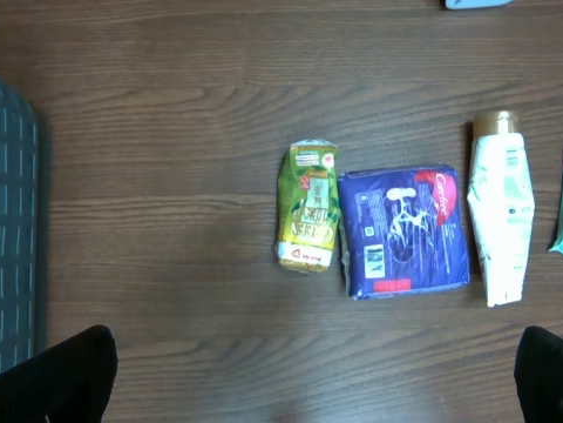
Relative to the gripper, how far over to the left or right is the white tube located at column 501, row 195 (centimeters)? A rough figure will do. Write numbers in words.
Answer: right twenty-one centimetres
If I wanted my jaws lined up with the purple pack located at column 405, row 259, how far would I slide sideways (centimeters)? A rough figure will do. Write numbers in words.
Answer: right nine centimetres
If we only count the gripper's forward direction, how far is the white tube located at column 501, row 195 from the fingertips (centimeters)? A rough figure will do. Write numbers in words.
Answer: thirty-one centimetres
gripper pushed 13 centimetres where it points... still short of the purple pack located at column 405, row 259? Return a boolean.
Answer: true
